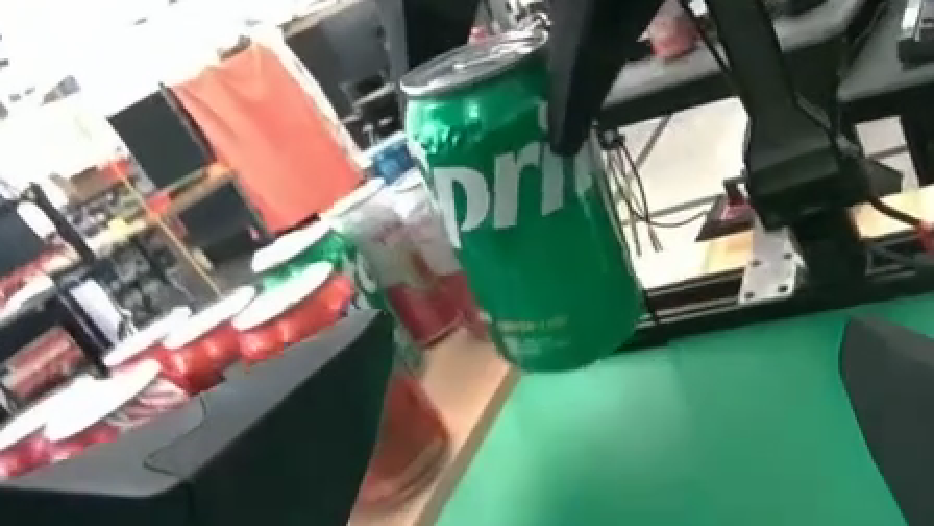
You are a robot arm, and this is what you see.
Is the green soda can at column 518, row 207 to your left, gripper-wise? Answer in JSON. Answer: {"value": true}
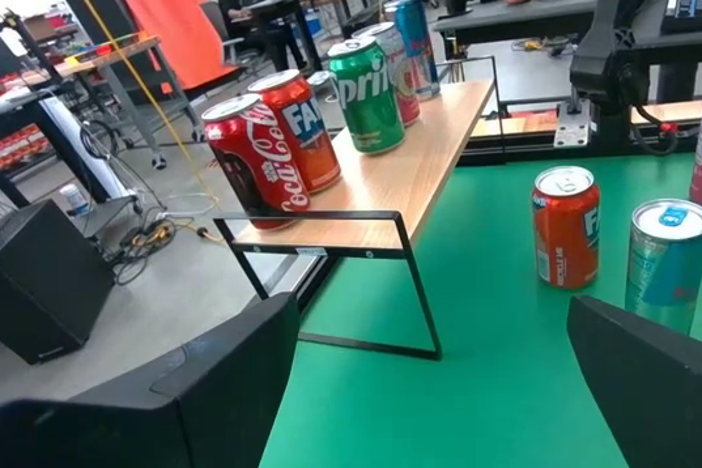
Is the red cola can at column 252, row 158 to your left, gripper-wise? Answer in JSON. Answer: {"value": true}
